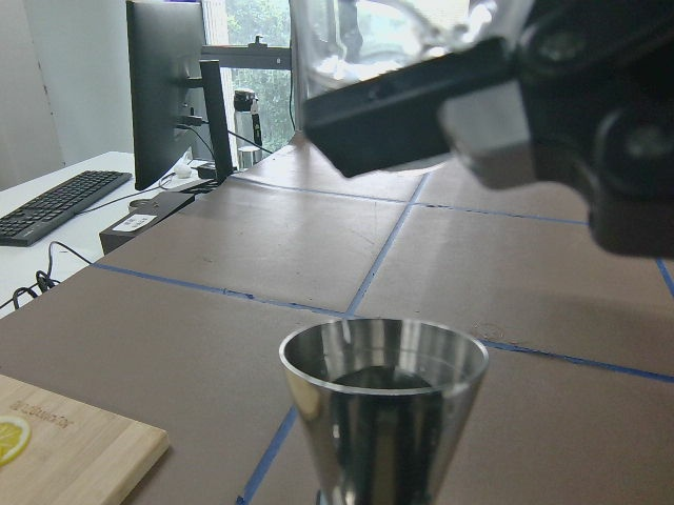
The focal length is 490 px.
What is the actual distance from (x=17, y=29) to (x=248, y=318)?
78.03 inches

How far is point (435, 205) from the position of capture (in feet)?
3.08

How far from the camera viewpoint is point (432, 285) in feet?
2.21

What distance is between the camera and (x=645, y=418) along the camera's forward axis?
0.46m

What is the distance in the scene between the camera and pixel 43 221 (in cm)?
107.7

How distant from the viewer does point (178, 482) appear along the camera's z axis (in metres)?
0.40

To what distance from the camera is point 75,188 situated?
126.1 cm

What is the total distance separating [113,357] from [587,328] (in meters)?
0.55

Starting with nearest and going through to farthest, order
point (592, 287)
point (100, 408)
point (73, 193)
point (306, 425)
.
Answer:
point (306, 425) → point (100, 408) → point (592, 287) → point (73, 193)

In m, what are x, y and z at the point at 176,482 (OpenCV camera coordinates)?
(-0.131, 0.185, 0.397)

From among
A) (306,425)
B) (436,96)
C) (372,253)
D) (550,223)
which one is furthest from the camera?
(550,223)

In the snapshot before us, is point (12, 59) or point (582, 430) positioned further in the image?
point (12, 59)

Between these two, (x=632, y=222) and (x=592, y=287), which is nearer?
(x=632, y=222)

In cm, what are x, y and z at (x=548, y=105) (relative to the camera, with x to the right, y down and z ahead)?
(3.6, -2.5, 8.3)

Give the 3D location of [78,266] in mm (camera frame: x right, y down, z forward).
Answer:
(-488, 22, 922)

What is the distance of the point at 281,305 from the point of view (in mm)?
630

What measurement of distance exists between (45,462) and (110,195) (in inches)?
39.24

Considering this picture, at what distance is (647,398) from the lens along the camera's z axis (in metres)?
0.48

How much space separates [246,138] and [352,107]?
1.27m

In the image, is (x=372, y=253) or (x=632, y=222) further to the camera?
(x=372, y=253)

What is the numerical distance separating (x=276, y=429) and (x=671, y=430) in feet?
1.18

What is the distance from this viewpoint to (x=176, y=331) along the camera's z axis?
1.898 feet

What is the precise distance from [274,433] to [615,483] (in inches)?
11.33
